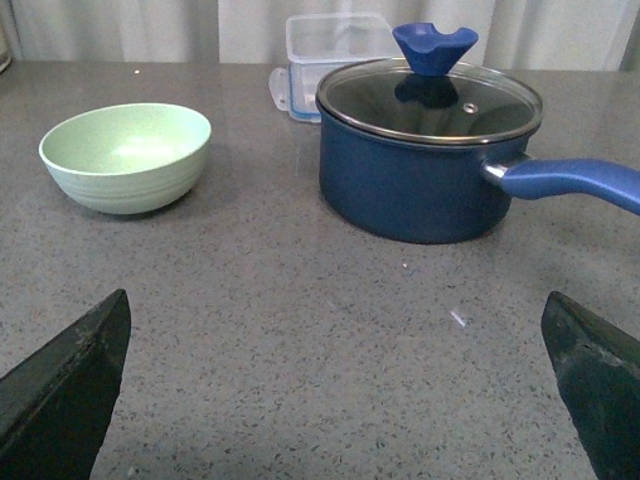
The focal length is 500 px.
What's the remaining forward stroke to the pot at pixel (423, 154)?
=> 22.1 cm
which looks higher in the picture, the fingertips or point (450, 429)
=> the fingertips
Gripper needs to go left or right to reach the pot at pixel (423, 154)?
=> right
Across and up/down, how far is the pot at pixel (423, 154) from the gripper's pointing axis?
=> right: 8.2 cm, down: 7.4 cm
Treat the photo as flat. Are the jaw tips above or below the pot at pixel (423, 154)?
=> below
